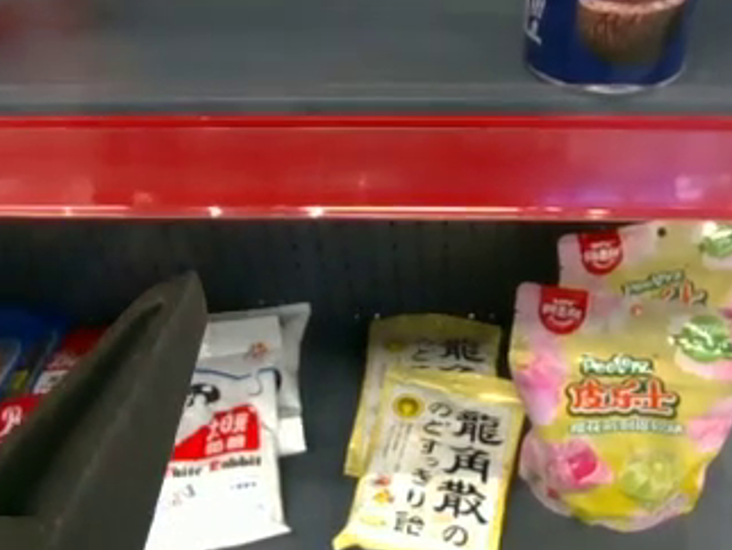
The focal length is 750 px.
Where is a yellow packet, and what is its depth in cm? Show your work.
Pixel: (426, 514)
Opposite edges: (368, 455), (511, 482)
Apparent size = sqrt((511 - 368)^2 + (482 - 455)^2) = 146 px
Physical size: about 12.5 cm
Depth = focal length * physical size / apparent size = 750 * 12.5 / 146 = 64.2 cm
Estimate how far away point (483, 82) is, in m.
0.297
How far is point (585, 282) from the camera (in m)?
0.583
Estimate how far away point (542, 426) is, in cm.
58.4
